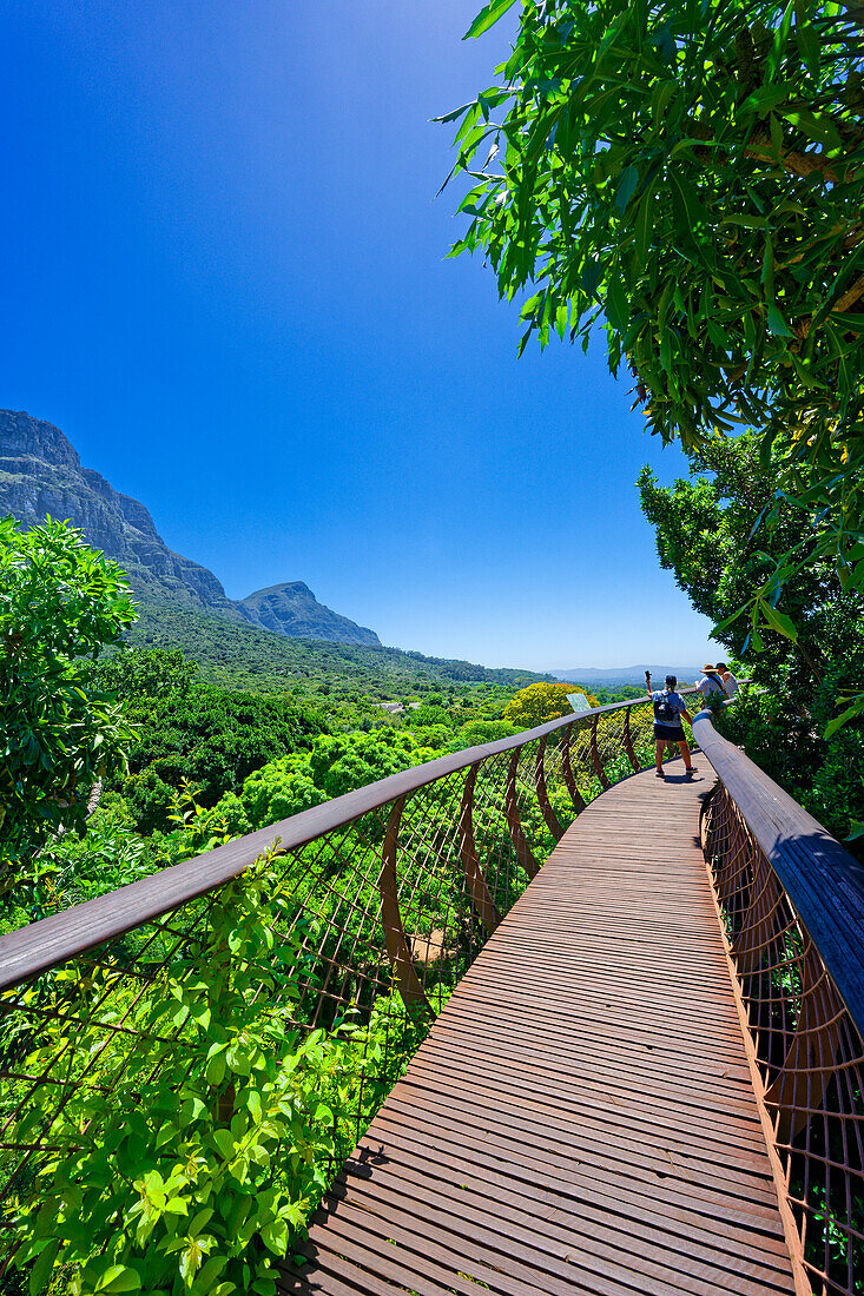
**Question:** Could you check which is nearer to the camera, the point at (750,402) or the railing support post near (396,919)? Use a full sentence.
**Answer:** Looking at the point at (750,402) and the railing support post near (396,919), the camera sits closer to the point at (750,402).

**Question:** What distance separates the point at (25,787) from the camera, in feet? Use a full sentence.
**Answer:** The point at (25,787) is at a depth of 12.9 ft.

**Question:** How far would I have to move to get from the railing support post near (396,919) to the point at (53,781) in a straight line, in feet? Use a full sentence.
**Answer:** The point at (53,781) lies at a distance from the railing support post near (396,919) of about 8.3 ft.

**Question:** What depth does the camera see the point at (53,781) at, in feet? Use a full sentence.
**Answer:** The camera is separated from the point at (53,781) by 13.3 ft.

